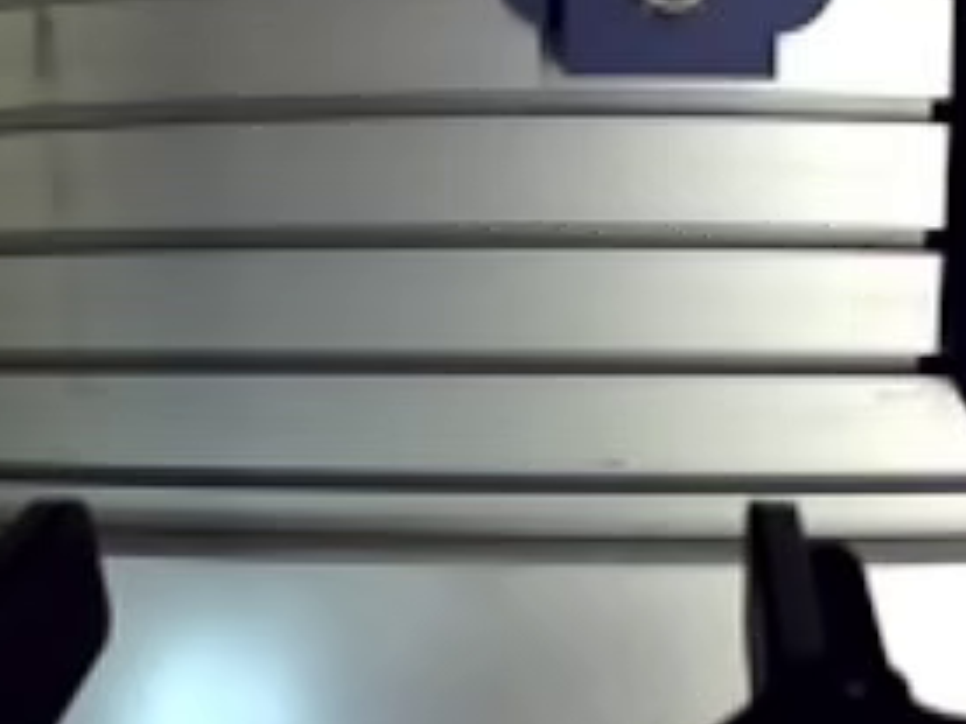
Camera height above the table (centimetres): 49
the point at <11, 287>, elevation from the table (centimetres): 0
